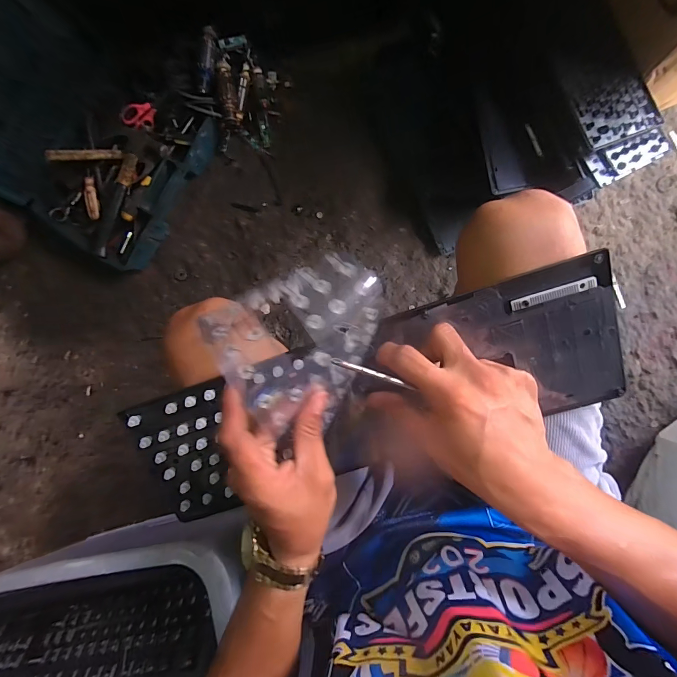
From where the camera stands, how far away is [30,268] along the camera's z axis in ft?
2.852

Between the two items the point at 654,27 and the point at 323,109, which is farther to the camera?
the point at 323,109

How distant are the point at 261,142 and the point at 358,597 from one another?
0.857m

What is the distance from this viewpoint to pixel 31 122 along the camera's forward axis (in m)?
0.718

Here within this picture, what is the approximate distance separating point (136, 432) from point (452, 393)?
0.278 metres

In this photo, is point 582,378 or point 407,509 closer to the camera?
point 582,378

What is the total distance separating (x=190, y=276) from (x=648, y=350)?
100.8 centimetres

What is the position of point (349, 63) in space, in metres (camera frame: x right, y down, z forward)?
(0.023, -0.565, 0.698)

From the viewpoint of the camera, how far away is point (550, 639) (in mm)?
234

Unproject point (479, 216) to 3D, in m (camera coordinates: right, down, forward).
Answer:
(0.125, -0.109, 0.302)

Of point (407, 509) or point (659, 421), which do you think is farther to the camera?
point (659, 421)

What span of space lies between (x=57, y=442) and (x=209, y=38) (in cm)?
96.8

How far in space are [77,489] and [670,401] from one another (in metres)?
1.287

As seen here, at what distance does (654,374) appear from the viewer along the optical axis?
664 millimetres

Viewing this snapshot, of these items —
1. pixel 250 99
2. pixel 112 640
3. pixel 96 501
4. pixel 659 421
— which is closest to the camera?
pixel 112 640

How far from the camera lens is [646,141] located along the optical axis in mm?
527

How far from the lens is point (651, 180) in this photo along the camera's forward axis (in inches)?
26.97

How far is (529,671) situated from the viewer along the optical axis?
200 mm

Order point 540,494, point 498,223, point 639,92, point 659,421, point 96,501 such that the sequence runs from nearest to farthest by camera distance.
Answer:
point 540,494, point 498,223, point 639,92, point 659,421, point 96,501

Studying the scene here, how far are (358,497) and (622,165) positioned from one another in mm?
631

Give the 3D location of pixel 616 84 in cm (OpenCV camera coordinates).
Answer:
(42.6, -38.9, 52.0)

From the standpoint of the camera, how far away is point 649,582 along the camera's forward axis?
22.2cm

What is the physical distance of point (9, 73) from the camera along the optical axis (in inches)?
26.65
